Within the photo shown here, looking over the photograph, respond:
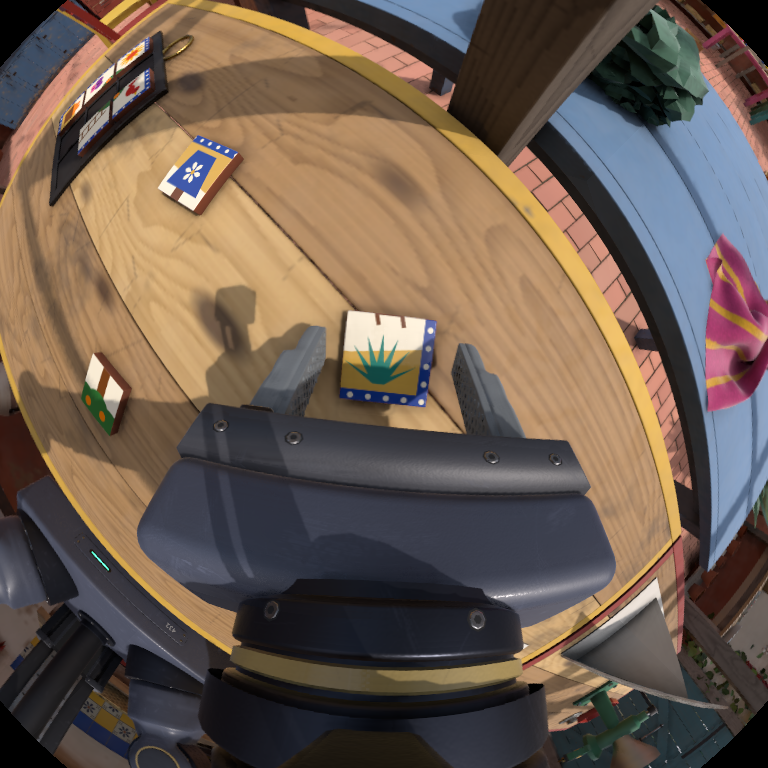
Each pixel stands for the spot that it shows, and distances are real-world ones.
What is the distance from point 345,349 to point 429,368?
5.3cm

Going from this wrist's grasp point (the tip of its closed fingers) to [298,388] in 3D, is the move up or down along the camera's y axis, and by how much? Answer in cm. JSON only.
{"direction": "down", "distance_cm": 2.0}

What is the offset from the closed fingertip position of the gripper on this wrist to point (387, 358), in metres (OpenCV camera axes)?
(-0.002, 0.003, 0.019)

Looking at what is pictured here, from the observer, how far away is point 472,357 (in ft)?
0.47

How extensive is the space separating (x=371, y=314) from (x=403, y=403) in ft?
0.19

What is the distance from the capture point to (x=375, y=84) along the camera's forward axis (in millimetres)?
156

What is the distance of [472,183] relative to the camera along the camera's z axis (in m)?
0.17

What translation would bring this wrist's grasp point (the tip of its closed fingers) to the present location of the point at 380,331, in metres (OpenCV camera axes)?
(-0.006, -0.013, 0.016)

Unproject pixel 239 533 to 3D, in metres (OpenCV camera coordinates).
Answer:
(-0.027, 0.028, 0.047)

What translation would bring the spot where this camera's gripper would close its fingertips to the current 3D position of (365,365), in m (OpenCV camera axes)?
(-0.015, 0.007, 0.020)

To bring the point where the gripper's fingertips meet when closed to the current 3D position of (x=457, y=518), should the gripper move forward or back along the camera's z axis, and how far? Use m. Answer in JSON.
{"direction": "back", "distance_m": 0.106}

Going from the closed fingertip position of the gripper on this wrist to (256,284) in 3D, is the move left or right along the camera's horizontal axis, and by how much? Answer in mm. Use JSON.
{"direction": "left", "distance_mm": 90}

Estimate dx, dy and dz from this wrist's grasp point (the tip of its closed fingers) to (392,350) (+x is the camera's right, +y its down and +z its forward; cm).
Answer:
(0.1, -0.2, 1.8)

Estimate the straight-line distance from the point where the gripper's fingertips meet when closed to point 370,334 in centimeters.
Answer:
2.3

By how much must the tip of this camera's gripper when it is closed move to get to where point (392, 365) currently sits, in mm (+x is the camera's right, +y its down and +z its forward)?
(1, 7, 20)

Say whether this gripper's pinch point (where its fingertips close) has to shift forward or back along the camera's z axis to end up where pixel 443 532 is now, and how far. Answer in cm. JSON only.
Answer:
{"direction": "back", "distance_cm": 10.9}

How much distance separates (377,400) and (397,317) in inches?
2.07

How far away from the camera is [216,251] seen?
17.9 cm

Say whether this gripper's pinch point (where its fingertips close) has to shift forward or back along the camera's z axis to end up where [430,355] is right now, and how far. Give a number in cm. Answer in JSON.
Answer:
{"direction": "forward", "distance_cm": 1.9}

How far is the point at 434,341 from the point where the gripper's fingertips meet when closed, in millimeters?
34
